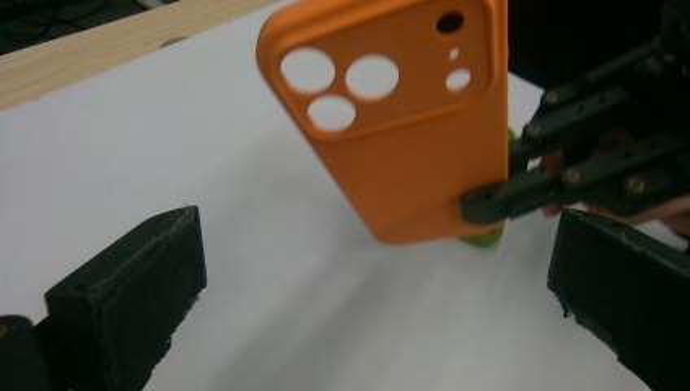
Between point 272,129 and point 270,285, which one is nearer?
point 270,285

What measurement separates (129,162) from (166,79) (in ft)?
0.328

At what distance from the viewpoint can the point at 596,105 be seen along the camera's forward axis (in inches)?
6.58

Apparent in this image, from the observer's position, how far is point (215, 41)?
359mm

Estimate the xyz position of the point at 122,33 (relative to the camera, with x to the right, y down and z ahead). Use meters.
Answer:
(-0.235, -0.172, 0.372)

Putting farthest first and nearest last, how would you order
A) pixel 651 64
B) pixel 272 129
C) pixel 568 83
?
1. pixel 272 129
2. pixel 568 83
3. pixel 651 64

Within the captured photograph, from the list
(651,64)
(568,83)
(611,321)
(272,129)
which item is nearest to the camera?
(611,321)

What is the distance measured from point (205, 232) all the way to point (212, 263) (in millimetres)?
23

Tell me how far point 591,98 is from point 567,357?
6.64 inches

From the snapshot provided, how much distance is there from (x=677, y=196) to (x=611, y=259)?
11.6 centimetres

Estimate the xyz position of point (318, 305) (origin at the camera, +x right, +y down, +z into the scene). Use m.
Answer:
(-0.015, 0.068, 0.217)

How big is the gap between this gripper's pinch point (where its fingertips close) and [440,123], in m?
0.047

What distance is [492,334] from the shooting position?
9.06 inches

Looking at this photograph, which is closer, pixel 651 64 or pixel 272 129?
pixel 651 64

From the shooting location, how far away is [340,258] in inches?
9.49

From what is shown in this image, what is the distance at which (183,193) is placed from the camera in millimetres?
245

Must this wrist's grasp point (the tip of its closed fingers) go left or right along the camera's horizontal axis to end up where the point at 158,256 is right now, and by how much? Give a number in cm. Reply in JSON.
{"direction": "left", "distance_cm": 4.6}

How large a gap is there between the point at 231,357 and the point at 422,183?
13.7 centimetres

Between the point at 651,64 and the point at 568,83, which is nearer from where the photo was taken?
the point at 651,64

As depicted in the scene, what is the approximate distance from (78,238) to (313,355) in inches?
6.18

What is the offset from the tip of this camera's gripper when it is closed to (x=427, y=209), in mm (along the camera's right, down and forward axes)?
(31, 1, 61)

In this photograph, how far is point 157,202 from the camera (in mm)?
236

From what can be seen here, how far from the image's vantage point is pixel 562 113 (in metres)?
0.173

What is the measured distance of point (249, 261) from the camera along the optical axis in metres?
0.225

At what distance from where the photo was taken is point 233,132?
289 millimetres

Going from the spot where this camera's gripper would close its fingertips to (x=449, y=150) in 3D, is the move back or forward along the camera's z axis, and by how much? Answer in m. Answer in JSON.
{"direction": "forward", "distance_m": 0.031}

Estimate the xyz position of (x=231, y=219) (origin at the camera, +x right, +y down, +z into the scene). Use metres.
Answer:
(-0.076, 0.017, 0.241)
